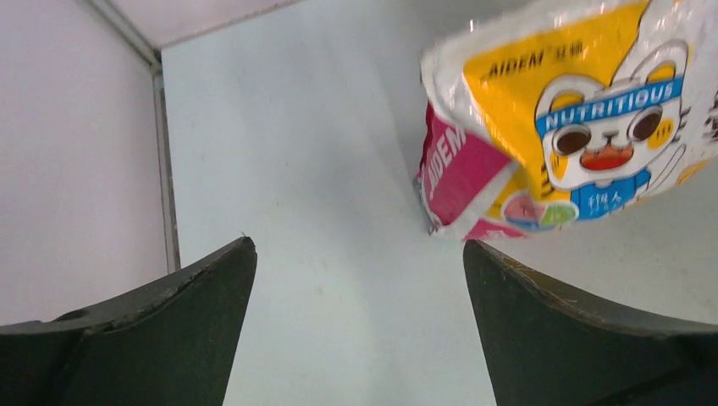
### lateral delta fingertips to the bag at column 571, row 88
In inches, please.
5.4 right

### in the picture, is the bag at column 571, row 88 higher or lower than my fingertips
higher

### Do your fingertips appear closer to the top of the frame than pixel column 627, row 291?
yes

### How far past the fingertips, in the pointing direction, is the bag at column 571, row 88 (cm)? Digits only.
12.0

